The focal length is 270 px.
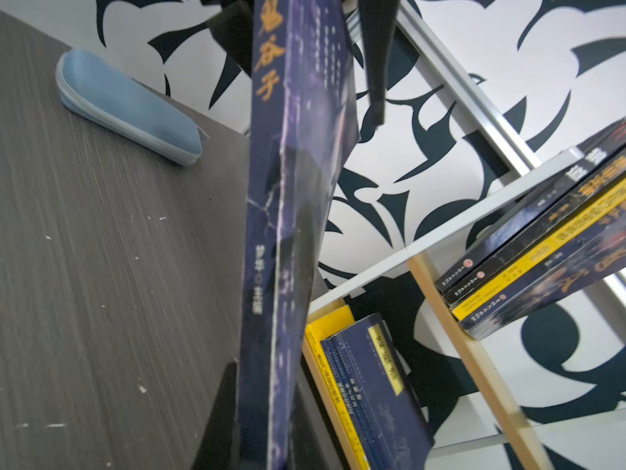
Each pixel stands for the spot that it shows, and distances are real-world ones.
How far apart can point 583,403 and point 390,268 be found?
438mm

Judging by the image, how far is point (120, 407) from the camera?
0.593 feet

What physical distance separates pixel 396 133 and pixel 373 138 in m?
0.045

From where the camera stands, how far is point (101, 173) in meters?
0.259

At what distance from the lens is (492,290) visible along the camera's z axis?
305 mm

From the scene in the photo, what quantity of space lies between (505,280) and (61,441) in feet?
1.284

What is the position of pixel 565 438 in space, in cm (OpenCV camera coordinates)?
(40.4, 31.0, 50.3)

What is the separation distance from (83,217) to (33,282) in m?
0.073

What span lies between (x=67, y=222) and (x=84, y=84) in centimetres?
15.2

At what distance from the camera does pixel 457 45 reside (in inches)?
22.11

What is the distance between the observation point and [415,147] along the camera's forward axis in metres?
0.590

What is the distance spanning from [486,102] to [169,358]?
60.5 cm

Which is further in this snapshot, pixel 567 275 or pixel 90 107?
pixel 567 275

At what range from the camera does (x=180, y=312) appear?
263 millimetres

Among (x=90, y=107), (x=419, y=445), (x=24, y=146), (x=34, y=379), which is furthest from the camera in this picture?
(x=419, y=445)

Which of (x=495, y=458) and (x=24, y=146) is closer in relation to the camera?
(x=24, y=146)

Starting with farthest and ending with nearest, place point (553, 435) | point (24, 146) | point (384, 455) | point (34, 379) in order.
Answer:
point (553, 435), point (384, 455), point (24, 146), point (34, 379)

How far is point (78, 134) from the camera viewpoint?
0.842 feet

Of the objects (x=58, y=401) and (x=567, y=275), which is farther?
(x=567, y=275)

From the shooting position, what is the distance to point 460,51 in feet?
1.835

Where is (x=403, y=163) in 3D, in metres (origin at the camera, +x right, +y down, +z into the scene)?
(0.183, -0.140, 0.599)

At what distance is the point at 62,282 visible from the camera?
185mm

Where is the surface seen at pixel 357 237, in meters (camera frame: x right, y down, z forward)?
(0.095, 0.007, 0.632)
